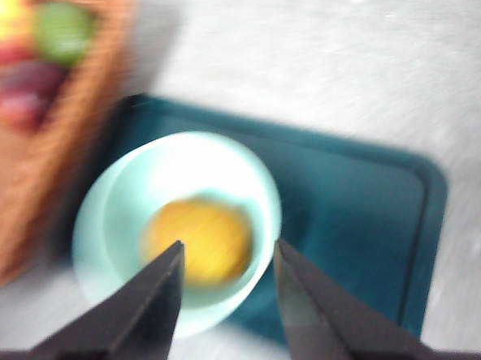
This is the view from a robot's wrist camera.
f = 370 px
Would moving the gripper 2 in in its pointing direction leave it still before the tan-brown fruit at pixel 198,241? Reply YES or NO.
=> YES.
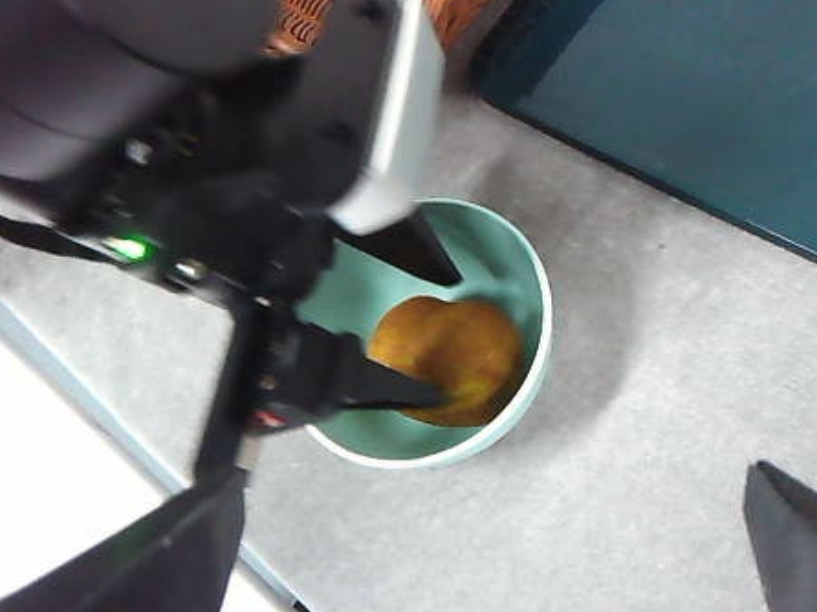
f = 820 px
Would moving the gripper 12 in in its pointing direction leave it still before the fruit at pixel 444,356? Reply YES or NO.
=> NO.
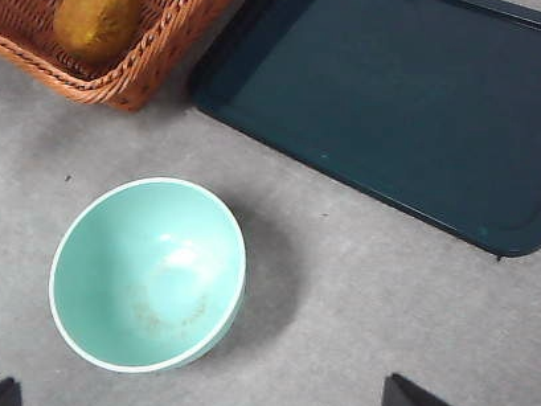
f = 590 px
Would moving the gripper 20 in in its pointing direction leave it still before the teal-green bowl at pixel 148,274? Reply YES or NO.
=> NO.
